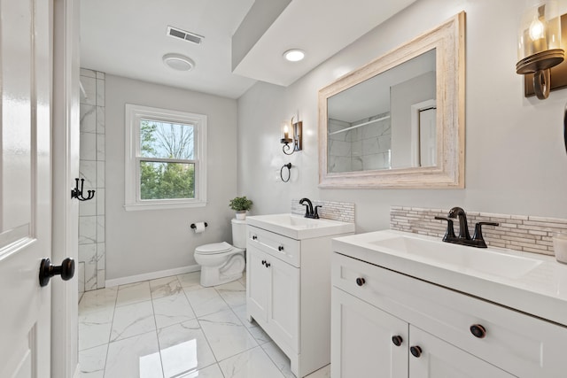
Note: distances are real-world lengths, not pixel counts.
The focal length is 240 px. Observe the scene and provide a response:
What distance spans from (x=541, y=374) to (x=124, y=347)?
2.28 m

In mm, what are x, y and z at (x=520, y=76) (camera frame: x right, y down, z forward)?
(982, -466, 1016)

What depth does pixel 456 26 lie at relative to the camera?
1181 mm

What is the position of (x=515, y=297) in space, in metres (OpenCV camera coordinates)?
(0.62, 0.29, 0.65)

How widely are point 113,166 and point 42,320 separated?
2.71m

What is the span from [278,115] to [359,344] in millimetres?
2194

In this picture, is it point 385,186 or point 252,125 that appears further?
point 252,125

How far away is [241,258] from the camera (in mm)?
3119

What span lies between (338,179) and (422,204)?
65 centimetres

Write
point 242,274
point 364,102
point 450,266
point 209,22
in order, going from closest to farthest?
1. point 450,266
2. point 364,102
3. point 209,22
4. point 242,274

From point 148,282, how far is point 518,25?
3758 mm

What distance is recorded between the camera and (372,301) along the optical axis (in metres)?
1.04

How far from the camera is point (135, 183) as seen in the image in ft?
9.93

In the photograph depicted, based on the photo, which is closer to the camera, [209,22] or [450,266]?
[450,266]

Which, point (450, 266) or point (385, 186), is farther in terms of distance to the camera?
point (385, 186)

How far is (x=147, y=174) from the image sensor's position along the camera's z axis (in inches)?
123

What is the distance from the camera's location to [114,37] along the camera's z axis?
86.6 inches

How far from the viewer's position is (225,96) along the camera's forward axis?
3594 mm

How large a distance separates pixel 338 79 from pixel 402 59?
1.64 ft

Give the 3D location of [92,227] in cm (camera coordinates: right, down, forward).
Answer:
(-217, 44, 278)

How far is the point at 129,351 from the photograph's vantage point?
1758mm

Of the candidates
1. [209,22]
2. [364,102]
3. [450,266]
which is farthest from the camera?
[209,22]

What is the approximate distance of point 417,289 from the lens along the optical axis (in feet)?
2.85
